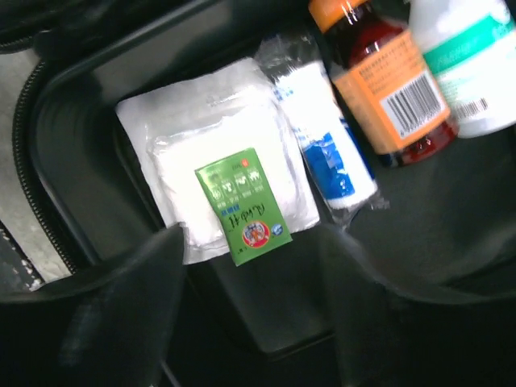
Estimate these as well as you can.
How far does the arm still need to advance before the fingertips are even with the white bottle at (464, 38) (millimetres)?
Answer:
I'd say 73 millimetres.
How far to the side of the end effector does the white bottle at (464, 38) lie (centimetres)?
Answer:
About 10.1 centimetres to the right.
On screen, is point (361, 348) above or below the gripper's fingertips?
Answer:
Point (361, 348) appears below the gripper's fingertips in the 2D image.
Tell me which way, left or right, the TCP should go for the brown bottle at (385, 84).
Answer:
I'm going with right.
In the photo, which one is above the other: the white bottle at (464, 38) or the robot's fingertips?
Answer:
The white bottle at (464, 38) appears above the robot's fingertips in the photo.
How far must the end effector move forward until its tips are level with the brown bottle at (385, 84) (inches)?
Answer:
2.3 inches or so.
